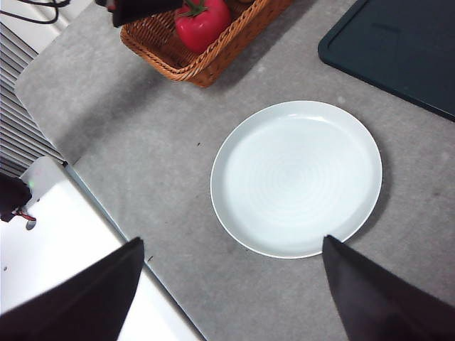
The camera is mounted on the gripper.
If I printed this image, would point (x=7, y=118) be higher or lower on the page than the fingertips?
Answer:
Higher.
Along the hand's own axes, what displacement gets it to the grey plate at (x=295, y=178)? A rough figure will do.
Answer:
7cm to the right, 7cm down, 23cm forward.
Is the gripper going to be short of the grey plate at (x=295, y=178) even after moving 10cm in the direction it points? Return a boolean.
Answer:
True
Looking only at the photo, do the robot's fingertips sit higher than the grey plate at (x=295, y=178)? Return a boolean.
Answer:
False.
